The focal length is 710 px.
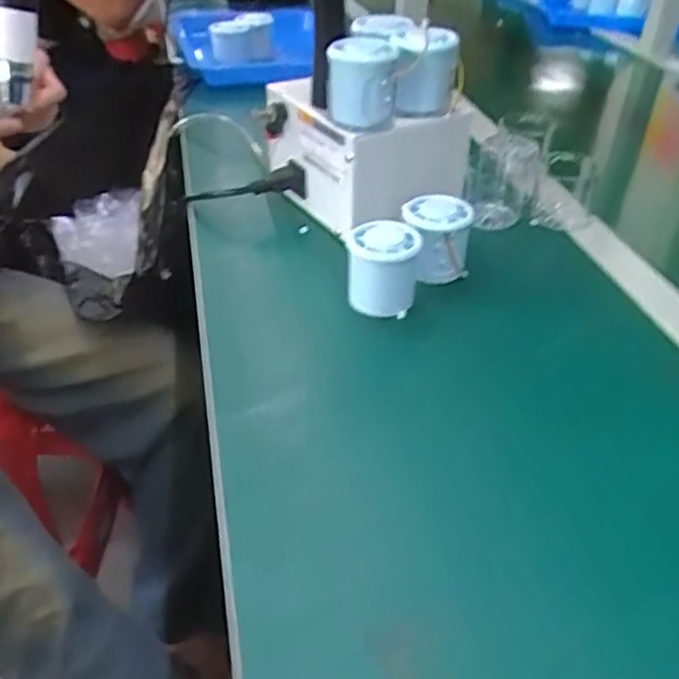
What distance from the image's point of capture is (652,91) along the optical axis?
1.261 metres

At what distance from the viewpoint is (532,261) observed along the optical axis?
2.098ft

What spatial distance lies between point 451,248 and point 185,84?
600mm

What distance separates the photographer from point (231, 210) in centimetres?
68.3

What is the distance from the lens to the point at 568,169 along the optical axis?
72.5 cm

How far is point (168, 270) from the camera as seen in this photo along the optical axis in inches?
33.13

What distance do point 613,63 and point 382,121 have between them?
1.066m

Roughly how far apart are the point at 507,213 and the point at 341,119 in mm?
202

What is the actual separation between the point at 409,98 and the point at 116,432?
1.817 feet

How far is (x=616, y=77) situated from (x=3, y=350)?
49.15 inches

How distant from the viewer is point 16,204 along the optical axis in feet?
3.678

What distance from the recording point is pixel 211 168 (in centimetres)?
91.2

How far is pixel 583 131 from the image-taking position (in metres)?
1.575

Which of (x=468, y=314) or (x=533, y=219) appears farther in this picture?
(x=533, y=219)

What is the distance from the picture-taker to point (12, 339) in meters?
0.845

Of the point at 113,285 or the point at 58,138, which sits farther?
the point at 58,138

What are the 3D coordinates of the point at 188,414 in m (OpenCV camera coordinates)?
(-0.188, 0.094, 0.875)

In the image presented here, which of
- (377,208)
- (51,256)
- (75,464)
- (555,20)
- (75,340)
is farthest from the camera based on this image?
(555,20)

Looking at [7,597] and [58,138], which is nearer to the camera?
[7,597]

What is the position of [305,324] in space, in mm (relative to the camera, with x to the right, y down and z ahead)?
(-29, -13, 592)

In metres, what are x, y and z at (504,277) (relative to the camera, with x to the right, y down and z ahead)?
(0.145, -0.054, 0.618)

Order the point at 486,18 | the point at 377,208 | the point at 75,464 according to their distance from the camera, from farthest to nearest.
1. the point at 486,18
2. the point at 75,464
3. the point at 377,208

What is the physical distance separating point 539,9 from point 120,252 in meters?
1.105
